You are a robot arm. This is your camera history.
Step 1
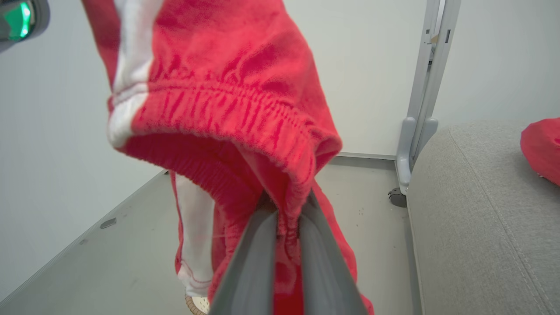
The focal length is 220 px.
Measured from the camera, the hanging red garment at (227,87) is 7 cm away.
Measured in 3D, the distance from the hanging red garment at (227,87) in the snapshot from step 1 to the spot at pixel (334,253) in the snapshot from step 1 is 6 cm.
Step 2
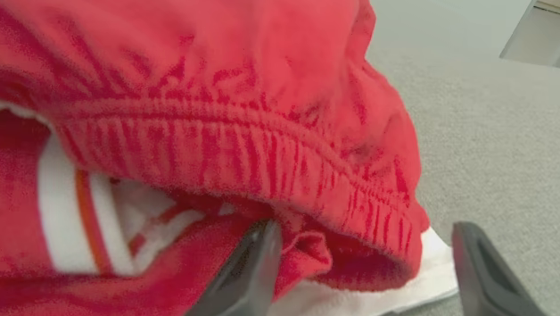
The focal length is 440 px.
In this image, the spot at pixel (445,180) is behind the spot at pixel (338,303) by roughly 10 cm.
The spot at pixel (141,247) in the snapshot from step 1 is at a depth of 70 cm.
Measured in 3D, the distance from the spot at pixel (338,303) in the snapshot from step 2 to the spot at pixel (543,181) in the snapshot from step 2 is 22 cm.
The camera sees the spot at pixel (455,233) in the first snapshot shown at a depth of 31 cm.
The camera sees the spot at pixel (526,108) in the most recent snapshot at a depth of 40 cm.
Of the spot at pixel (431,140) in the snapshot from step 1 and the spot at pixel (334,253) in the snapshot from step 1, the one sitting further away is the spot at pixel (431,140) in the snapshot from step 1.
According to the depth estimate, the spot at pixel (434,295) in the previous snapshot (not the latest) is 33 cm from the camera.
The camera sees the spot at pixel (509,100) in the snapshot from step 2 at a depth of 40 cm.
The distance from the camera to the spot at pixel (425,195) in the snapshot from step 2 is 24 cm.
